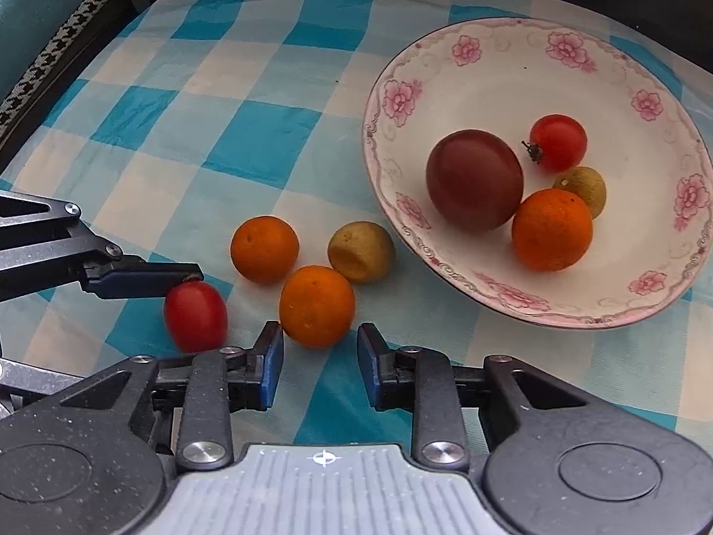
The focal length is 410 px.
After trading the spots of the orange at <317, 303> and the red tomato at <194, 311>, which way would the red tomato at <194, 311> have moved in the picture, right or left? Right.
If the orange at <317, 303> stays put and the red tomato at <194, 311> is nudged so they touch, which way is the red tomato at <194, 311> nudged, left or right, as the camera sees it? Right.
